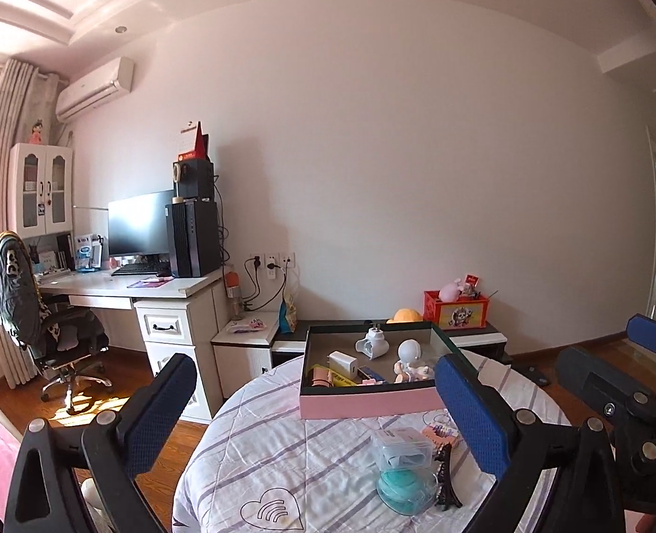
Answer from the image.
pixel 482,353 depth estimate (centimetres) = 128.0
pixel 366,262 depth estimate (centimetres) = 158.3
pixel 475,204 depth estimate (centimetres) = 150.6
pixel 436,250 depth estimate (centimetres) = 155.9
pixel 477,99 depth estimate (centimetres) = 139.6
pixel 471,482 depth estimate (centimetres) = 23.7
